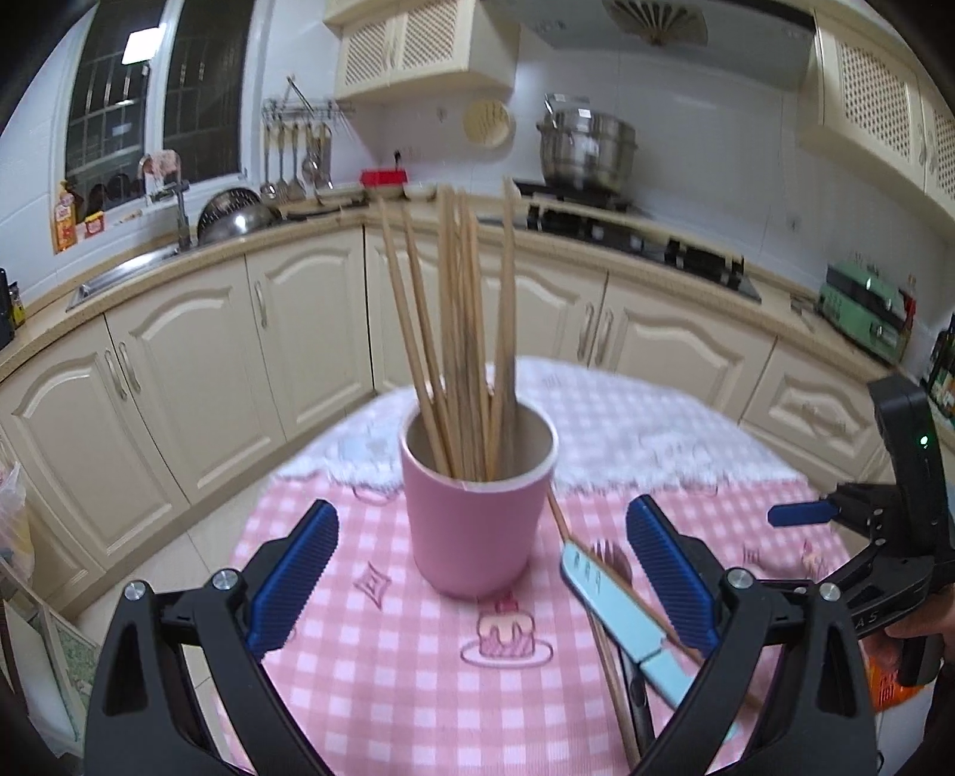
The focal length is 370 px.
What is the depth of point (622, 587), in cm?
20.6
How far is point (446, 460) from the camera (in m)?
0.20
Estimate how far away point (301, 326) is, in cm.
104.3
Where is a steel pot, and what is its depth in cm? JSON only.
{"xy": [585, 150], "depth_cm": 78.8}
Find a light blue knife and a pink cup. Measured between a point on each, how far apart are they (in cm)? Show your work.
Light blue knife: at (621, 621), depth: about 18.7 cm
Pink cup: at (478, 520), depth: about 16.1 cm
Difference in the image plane: about 12.2 cm
Depth difference = 18.7 - 16.1 = 2.6 cm
Total distance = sqrt(difference in the image plane^2 + depth difference^2) = sqrt(12.2^2 + 2.6^2) = 12.5 cm
